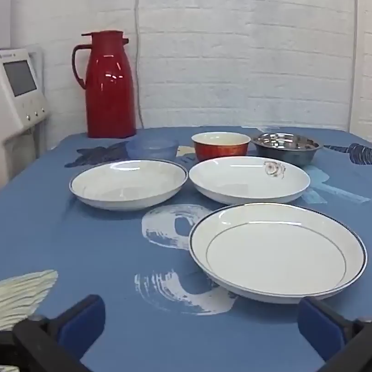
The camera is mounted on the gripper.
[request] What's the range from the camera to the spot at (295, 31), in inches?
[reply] 36.6 in
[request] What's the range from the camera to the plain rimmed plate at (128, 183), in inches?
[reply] 21.4 in
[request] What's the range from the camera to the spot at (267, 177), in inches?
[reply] 21.9 in
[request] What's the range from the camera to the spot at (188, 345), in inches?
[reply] 9.5 in
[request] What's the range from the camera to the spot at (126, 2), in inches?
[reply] 34.8 in
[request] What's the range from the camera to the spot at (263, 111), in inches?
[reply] 40.0 in
